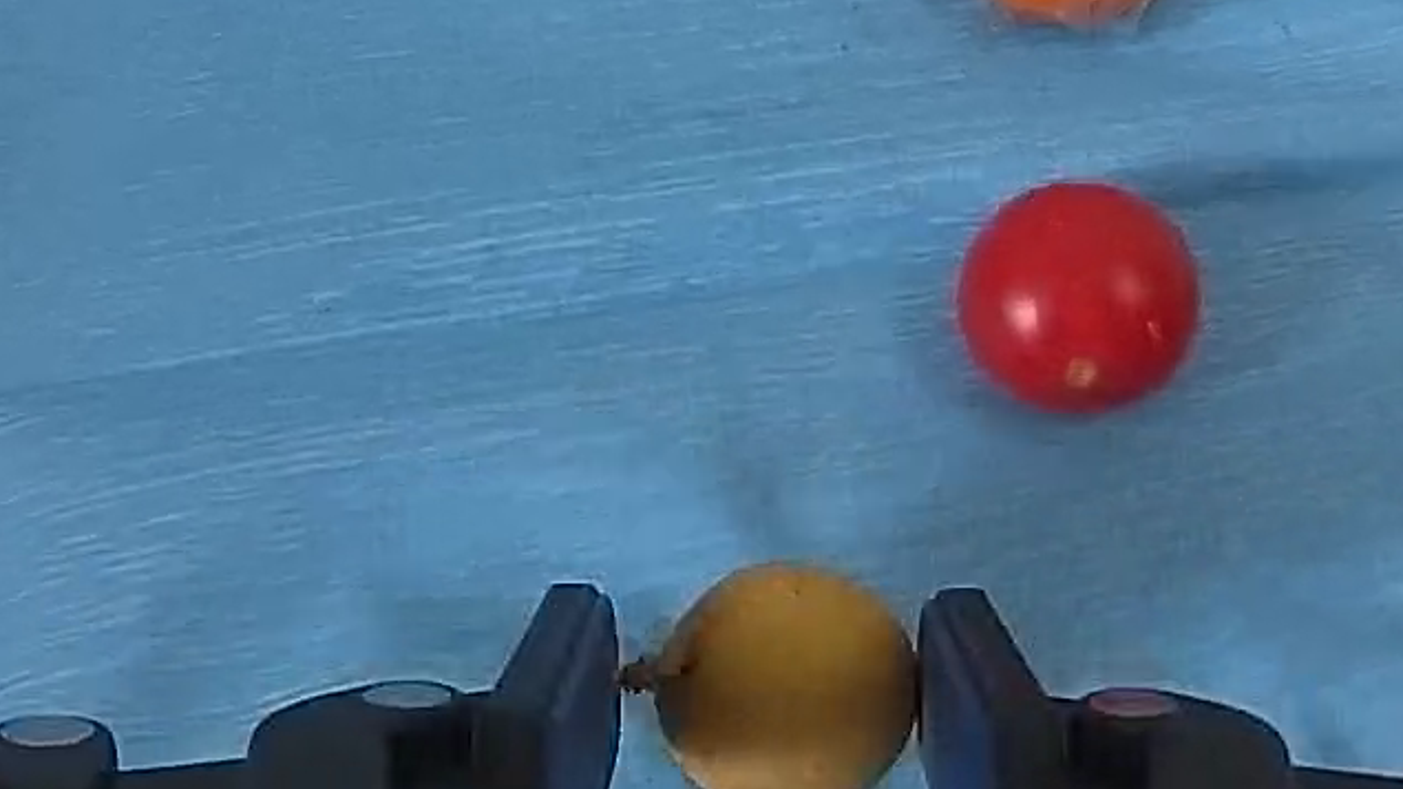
Operator: From the camera's angle, does the red tomato at (x=1079, y=295) head right if it's pushed at the small tan-yellow fruit at (x=785, y=692)? Return JSON.
Robot: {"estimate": "no"}
Operator: If the red tomato at (x=1079, y=295) were pushed sideways until it fit snugly against the small tan-yellow fruit at (x=785, y=692), which way would it travel in the photo, right or left? Return JSON.
Robot: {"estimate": "left"}
